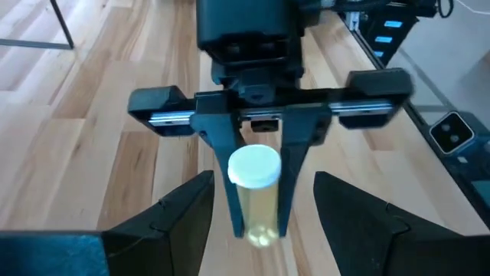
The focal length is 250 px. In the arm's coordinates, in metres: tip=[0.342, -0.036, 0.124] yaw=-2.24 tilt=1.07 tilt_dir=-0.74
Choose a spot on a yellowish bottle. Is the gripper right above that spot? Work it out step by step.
Yellowish bottle: pixel (254, 162)
Going straight down, the gripper lands at: (262, 203)
Gap right in the picture ≈ -0.006 m
Gap up in the picture ≈ 0.016 m
Picture right, in the arm's axes = (cos(yaw), sin(yaw)) = (cos(-2.24), sin(-2.24)) = (-0.620, -0.784)
Picture up, in the arm's axes = (-sin(yaw), cos(yaw)) = (0.784, -0.620)
Move = gap right × picture right + gap up × picture up = -0.006 × (-0.620, -0.784) + 0.016 × (0.784, -0.620) = (0.016, -0.005) m
Goal = tip + move = (0.342, -0.036) + (0.016, -0.005) = (0.358, -0.041) m
Length of the move = √(0.016² + (-0.005)²) = 0.017 m
Lined up (within 0.02 m)? 0.017 < 0.02, so yes
